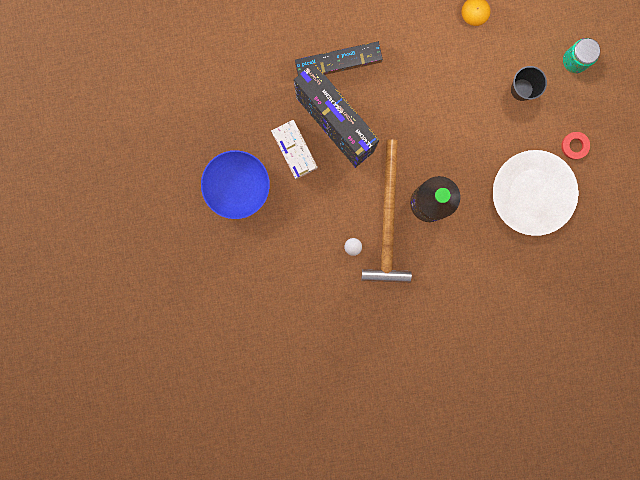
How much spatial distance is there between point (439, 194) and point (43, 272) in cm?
93.3

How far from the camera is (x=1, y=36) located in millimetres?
2837

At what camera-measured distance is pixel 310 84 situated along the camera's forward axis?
2.546 m

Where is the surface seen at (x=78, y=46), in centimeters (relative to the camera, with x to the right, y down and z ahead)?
(-54.7, -43.9, 283.7)

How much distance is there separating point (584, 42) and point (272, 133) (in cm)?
71.1

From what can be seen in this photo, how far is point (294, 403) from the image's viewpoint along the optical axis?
9.253 feet

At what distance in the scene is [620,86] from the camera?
283.4cm

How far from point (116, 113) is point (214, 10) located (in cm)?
32.2

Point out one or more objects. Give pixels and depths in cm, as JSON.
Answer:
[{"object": "box", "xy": [343, 59], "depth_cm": 279.6}, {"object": "bowl", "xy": [235, 184], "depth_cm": 282.6}]

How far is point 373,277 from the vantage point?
110.25 inches

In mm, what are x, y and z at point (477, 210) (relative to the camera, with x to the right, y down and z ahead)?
(356, -67, 2829)

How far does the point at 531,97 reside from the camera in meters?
2.780

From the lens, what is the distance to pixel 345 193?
283.0 centimetres

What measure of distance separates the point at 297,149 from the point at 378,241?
0.910ft

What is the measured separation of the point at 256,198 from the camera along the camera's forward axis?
281.8cm
